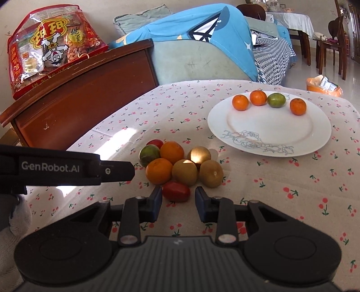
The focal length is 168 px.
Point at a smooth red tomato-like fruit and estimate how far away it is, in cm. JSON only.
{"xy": [176, 191], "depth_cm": 16.6}
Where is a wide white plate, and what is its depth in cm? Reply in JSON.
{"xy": [270, 126], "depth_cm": 22.4}
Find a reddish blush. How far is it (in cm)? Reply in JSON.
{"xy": [155, 142], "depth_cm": 24.1}
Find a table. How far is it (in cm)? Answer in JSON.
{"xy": [281, 191], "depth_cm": 14.2}
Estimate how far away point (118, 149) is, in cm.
27.9
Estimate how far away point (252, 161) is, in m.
0.183
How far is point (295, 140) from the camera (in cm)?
18.3
